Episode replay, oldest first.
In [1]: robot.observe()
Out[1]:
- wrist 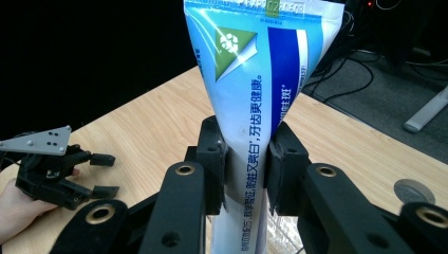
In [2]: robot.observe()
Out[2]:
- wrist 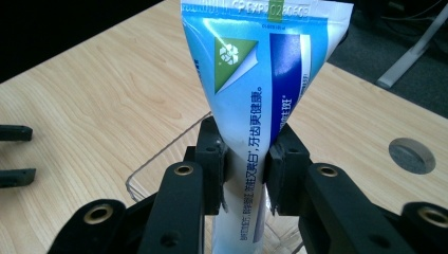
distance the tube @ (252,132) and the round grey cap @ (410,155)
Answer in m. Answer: Around 0.298 m
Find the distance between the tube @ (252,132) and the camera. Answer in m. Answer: Around 0.081 m
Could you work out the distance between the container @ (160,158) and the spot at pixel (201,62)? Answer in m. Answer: Around 0.237 m
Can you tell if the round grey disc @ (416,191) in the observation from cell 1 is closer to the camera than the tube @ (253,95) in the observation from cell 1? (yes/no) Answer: No
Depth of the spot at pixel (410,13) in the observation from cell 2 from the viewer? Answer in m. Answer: Around 1.458 m
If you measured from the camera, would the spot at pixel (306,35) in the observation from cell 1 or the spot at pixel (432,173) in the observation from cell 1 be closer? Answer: The spot at pixel (306,35) in the observation from cell 1
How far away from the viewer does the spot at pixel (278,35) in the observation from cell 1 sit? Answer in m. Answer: Around 0.073 m
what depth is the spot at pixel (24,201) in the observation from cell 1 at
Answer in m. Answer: Around 0.331 m
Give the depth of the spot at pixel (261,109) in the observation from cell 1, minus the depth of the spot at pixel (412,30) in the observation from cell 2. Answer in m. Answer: -1.339 m
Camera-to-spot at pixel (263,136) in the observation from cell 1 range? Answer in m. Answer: Around 0.083 m
